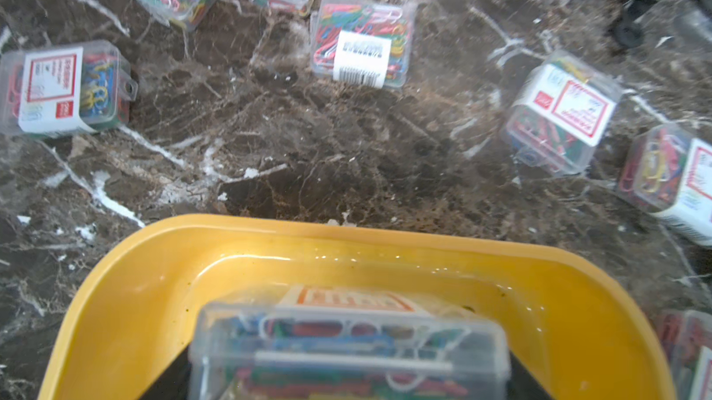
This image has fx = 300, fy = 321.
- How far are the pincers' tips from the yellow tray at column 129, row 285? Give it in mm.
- About 110 millimeters
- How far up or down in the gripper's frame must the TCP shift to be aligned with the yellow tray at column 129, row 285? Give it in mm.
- Down: 23 millimeters
